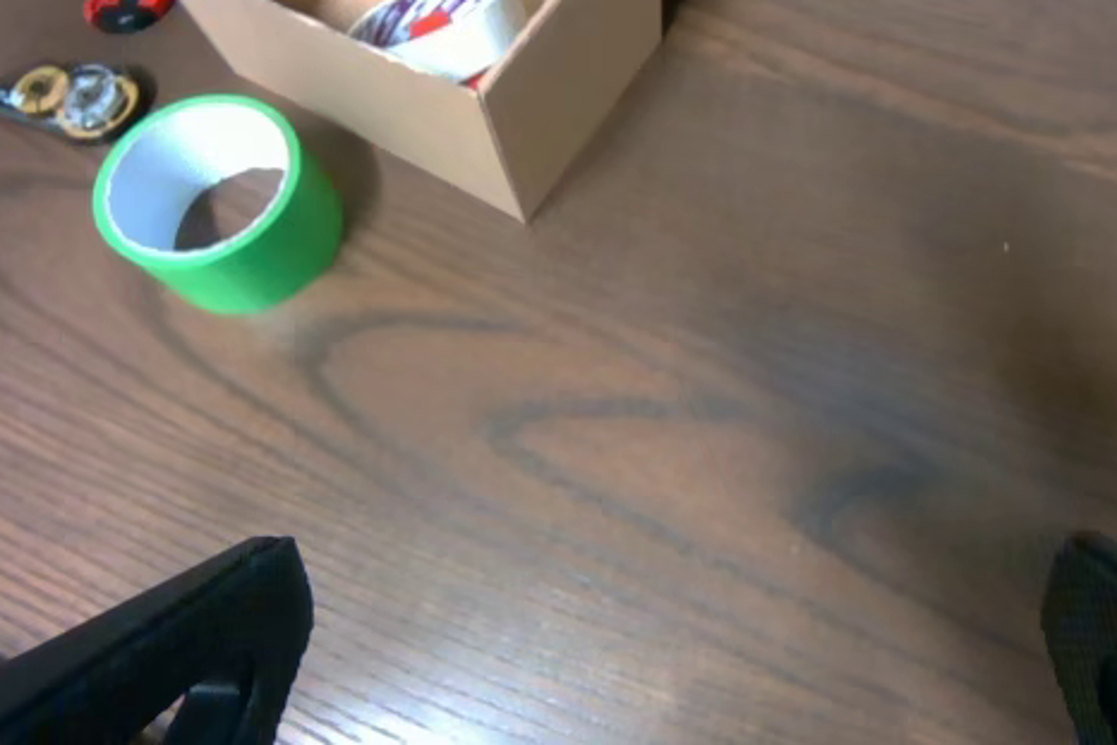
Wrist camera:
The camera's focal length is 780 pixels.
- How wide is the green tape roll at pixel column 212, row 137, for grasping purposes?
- 7.9 cm
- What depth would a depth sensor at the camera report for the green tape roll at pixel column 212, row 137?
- 36.7 cm
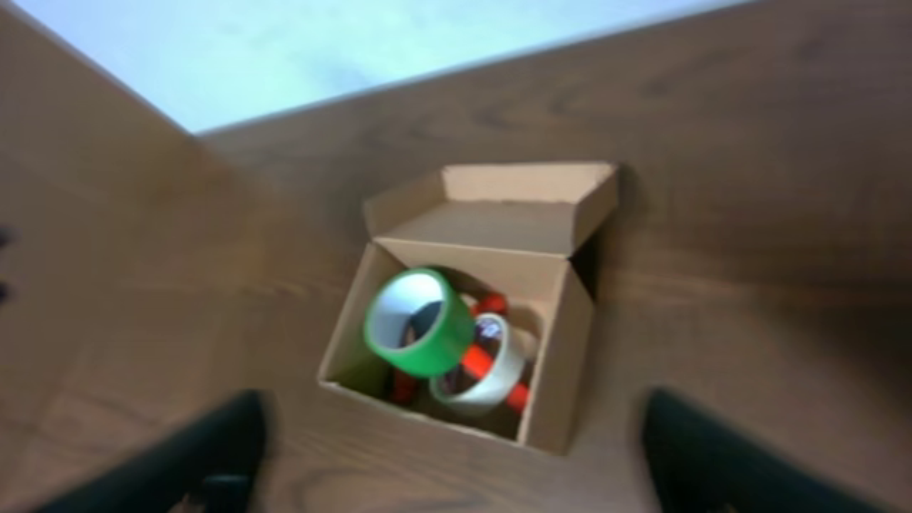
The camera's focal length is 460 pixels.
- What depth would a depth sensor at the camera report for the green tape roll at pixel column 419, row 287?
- 41.7 cm
